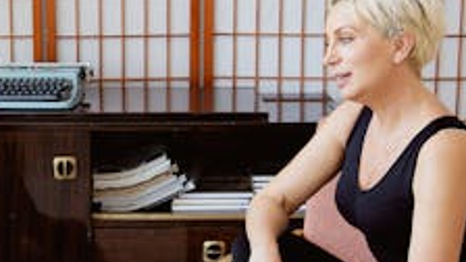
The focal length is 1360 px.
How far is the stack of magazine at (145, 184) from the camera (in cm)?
368.4
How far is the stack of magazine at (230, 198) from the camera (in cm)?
365.6
